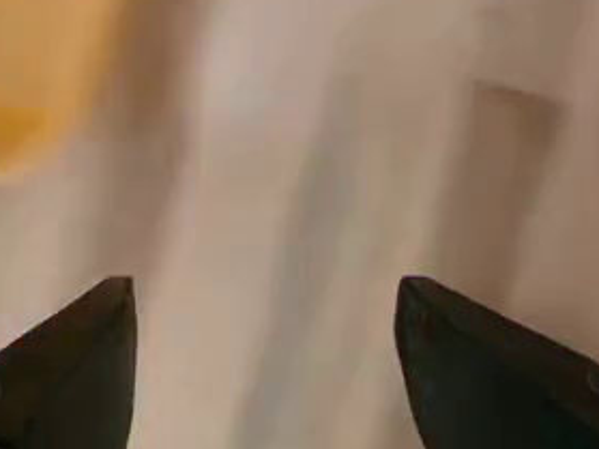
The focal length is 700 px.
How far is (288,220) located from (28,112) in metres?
0.107

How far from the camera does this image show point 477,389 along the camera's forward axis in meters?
0.085

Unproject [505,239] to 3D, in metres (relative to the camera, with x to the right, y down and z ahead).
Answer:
(0.075, 0.005, 0.273)

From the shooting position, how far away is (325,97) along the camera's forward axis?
26.0 centimetres

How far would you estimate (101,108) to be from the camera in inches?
10.13

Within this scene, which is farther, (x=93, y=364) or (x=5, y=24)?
(x=5, y=24)

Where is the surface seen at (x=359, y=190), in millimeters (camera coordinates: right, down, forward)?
(21, -13, 267)

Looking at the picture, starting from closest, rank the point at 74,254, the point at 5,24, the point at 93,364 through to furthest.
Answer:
the point at 93,364, the point at 5,24, the point at 74,254

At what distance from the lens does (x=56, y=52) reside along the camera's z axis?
25.1cm

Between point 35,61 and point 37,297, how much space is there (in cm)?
9.4

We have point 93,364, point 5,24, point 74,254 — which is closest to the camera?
point 93,364

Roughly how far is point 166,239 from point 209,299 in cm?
2.9

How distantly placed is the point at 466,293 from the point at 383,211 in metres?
0.045

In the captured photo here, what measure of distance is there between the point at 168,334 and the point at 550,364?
0.213m

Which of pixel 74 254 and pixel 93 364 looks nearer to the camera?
pixel 93 364

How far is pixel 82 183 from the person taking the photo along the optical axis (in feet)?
0.862

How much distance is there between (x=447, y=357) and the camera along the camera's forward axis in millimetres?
92

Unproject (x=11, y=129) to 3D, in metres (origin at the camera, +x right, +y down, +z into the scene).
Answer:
(-0.104, -0.034, 0.239)

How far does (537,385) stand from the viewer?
2.93 inches

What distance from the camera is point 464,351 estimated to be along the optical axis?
0.285 ft

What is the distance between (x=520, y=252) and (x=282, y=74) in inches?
4.37

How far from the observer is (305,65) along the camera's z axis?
258 millimetres
